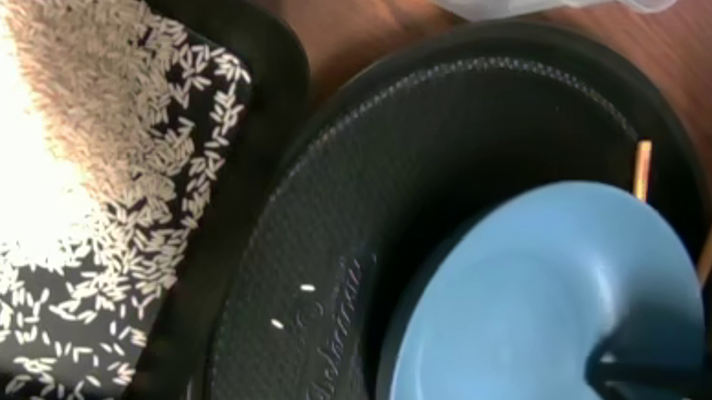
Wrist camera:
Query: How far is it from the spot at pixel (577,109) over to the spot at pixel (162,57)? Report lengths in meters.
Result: roughly 0.24 meters
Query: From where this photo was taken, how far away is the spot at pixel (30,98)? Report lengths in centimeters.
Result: It's 22 centimeters away.
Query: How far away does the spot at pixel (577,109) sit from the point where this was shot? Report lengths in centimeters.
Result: That's 36 centimeters.
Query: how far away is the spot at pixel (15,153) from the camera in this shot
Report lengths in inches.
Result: About 9 inches.
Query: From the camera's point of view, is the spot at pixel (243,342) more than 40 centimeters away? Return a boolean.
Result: False
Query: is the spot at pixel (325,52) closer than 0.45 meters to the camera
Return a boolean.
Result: True
